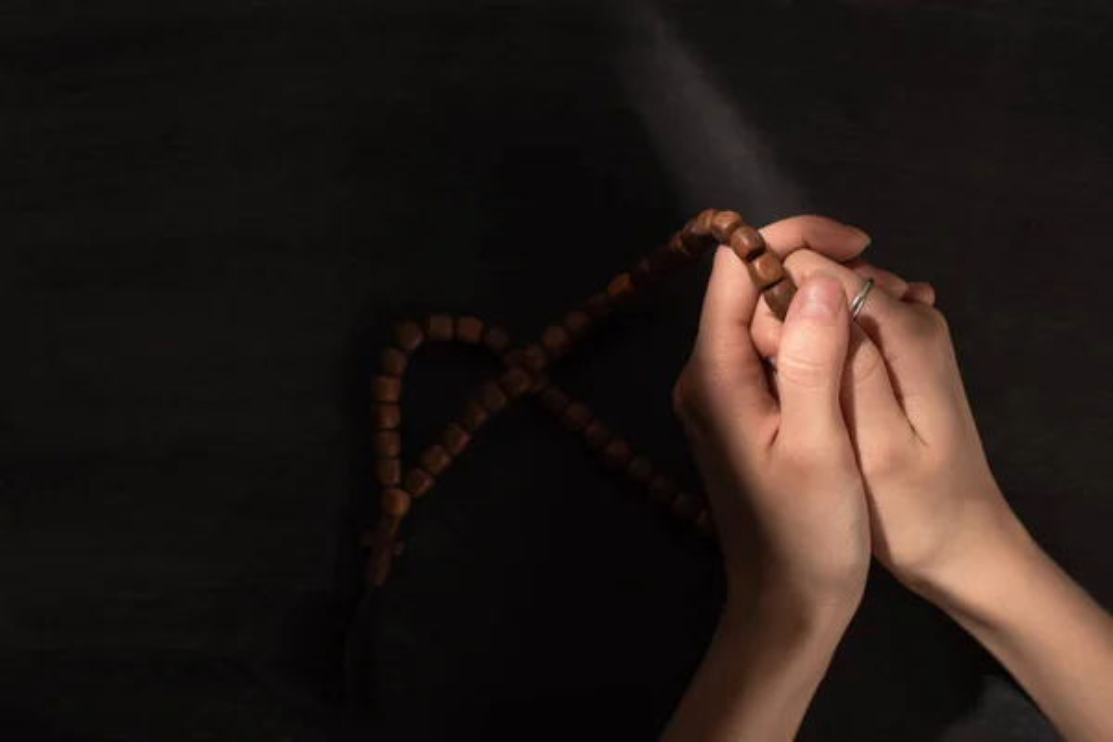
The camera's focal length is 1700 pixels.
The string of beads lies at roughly 54.9 cm from the camera.
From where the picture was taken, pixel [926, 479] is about 51.5 cm away.
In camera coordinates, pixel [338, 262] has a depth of 55.2 cm.
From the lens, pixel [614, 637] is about 55.0 cm away.
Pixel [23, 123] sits 54.3 cm from the camera.
